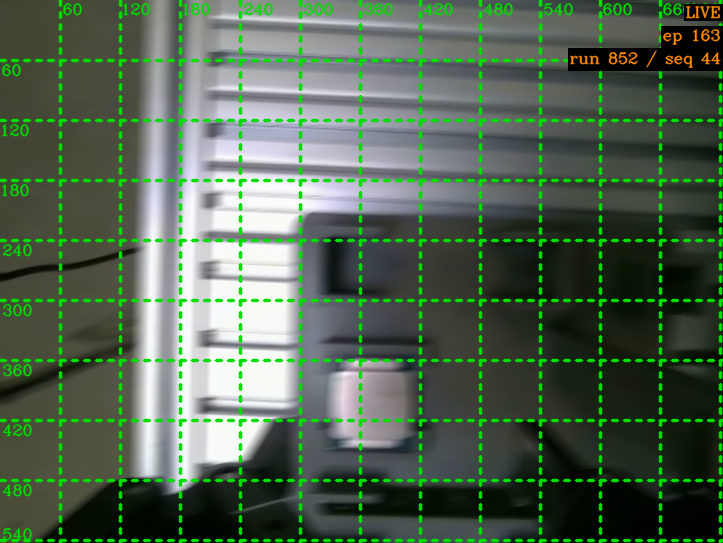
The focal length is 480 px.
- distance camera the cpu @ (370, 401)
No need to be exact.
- ~258 millimeters
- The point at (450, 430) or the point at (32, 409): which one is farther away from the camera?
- The point at (32, 409)
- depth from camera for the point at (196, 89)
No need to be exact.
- ~275 millimeters
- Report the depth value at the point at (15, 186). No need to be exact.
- ~1084 millimeters
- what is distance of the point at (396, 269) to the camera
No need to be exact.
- ~270 millimeters
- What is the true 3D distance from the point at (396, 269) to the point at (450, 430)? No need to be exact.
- ~97 millimeters
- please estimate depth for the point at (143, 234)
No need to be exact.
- ~277 millimeters
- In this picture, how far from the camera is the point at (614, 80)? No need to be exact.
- ~273 millimeters
